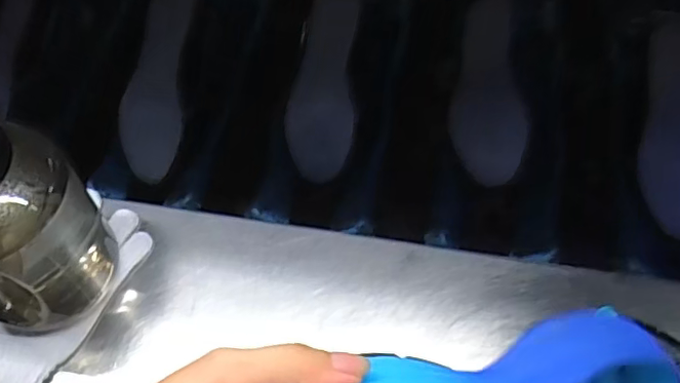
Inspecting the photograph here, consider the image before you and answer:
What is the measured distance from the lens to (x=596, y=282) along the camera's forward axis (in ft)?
1.763

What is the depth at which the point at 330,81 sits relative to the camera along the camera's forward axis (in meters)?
0.664

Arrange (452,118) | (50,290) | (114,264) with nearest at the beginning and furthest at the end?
(50,290), (114,264), (452,118)

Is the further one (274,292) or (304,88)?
(304,88)

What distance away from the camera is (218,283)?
1.746ft

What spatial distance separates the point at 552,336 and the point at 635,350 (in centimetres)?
3.9

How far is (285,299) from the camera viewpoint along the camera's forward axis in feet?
1.721

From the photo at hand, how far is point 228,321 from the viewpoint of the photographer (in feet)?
1.679

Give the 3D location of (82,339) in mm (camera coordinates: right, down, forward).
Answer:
(-230, 132, 502)

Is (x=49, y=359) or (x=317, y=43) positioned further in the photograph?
(x=317, y=43)

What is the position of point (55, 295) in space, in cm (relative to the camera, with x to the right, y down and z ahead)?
(-24.3, 8.9, 48.2)

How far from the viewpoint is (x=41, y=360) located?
1.566 feet

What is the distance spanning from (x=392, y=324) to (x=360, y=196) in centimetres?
17.3

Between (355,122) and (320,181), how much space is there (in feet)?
0.244

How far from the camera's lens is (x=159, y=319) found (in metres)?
0.515

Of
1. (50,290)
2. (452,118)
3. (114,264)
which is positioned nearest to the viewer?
(50,290)

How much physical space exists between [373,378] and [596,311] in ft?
1.117

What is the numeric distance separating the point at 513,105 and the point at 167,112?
0.372 meters

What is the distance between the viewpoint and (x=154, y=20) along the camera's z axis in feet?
2.218

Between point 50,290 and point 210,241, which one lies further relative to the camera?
point 210,241

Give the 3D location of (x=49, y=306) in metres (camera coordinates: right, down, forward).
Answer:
(-0.247, 0.098, 0.479)

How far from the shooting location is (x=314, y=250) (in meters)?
0.552

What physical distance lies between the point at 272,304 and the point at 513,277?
8.61 inches
